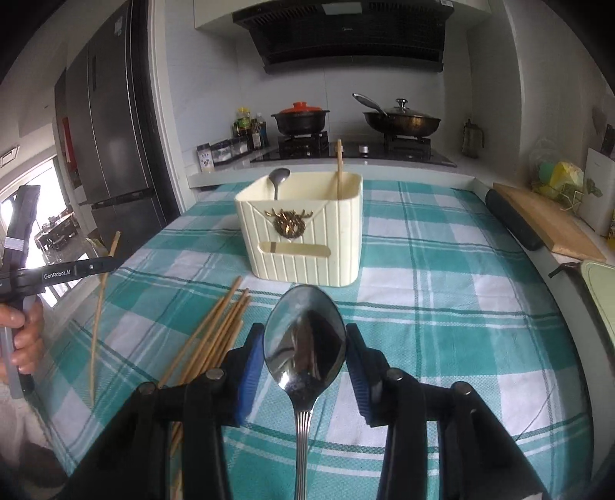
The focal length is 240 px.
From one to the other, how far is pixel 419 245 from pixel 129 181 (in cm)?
117.2

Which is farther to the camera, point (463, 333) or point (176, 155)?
point (176, 155)

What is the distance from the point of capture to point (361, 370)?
3.17 inches

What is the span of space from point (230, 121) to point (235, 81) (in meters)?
0.275

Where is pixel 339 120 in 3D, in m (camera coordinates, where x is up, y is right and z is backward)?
(0.758, 0.187, -1.050)

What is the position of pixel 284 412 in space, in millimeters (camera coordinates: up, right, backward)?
(-135, -18, -188)

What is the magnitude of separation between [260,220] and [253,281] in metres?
0.104

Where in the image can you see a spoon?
(305,337)

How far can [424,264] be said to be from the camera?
1.099 ft

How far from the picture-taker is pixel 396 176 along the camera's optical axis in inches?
24.81

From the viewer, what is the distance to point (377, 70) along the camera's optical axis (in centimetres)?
83.1

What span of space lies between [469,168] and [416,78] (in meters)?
0.604

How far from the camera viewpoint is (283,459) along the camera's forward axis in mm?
150

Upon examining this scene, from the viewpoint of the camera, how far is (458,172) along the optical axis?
0.578 m

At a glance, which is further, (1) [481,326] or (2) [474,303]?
(2) [474,303]

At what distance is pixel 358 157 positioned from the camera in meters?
0.720

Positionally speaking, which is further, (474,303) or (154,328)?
(154,328)

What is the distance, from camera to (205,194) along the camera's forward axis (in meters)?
0.864
